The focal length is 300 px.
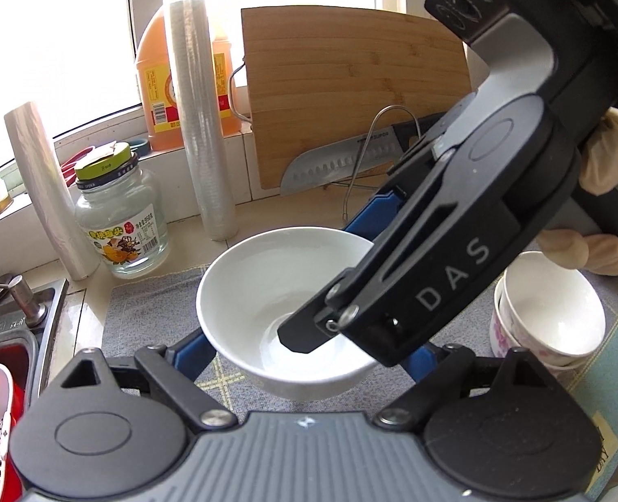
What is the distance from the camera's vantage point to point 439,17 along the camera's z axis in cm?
10.7

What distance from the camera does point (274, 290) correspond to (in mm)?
190

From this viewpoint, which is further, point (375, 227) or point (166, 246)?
point (166, 246)

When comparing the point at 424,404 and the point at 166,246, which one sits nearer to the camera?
the point at 424,404

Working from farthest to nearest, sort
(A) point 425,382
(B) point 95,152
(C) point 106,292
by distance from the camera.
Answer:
1. (C) point 106,292
2. (B) point 95,152
3. (A) point 425,382

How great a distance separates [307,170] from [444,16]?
0.277m

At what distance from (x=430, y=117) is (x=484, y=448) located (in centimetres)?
42.3

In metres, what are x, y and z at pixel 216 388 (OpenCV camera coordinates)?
(-0.076, 0.113, 0.224)

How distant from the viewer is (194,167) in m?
0.328

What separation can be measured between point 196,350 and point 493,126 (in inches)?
5.46

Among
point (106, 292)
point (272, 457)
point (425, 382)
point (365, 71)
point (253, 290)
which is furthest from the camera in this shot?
point (365, 71)

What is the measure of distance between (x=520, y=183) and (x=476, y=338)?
0.243m

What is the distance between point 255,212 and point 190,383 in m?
0.378

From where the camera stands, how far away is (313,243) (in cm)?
19.2

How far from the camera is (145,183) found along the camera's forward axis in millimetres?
312

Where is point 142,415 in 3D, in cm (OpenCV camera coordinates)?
(-3.7, 3.6, 5.3)

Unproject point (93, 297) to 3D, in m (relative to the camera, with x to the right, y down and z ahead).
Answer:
(-0.268, 0.057, 0.307)

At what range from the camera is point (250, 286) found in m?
0.182

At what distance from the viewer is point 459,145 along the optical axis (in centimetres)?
10.1

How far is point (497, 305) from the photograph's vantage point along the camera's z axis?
21.5 cm

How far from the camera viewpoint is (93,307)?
0.963 feet

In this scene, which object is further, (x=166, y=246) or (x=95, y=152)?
(x=166, y=246)

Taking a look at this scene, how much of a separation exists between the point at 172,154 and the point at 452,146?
376 millimetres
